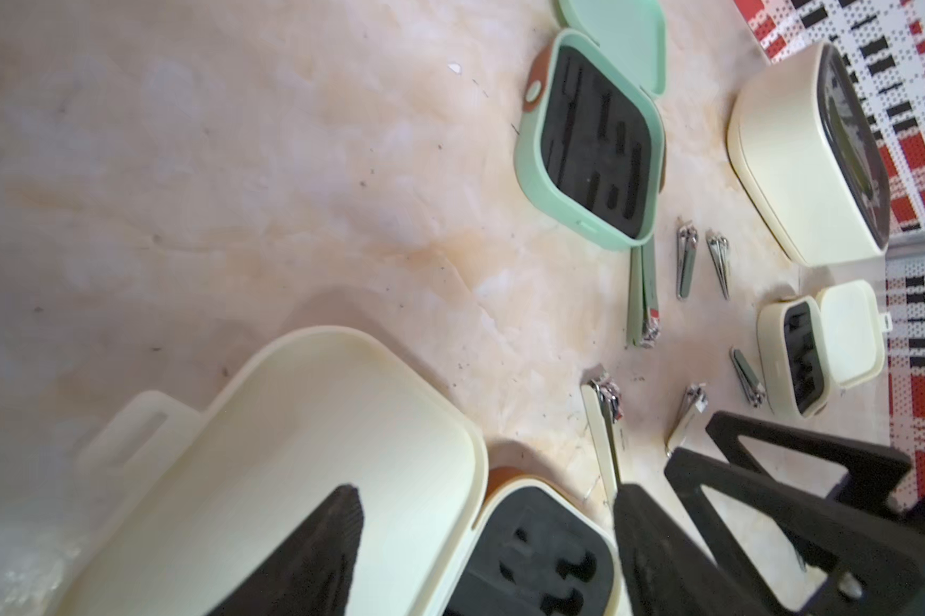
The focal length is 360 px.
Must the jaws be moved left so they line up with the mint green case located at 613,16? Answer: No
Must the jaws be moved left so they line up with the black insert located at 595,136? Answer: No
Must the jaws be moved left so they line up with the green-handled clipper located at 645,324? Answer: No
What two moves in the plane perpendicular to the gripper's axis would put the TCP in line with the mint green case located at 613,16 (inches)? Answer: You'd move 3.7 in right and 5.7 in up.
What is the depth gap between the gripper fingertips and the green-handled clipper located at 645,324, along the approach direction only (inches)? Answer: It's 5.6 in.
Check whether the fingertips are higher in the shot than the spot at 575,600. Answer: Yes.
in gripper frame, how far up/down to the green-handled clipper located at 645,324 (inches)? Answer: Go 1.2 in down.
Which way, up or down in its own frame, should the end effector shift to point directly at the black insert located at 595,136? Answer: Go up.
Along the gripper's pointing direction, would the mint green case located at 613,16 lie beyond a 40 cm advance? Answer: No
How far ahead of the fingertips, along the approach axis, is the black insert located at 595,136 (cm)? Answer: Roughly 18.7 cm.
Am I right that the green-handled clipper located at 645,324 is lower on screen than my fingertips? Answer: No.
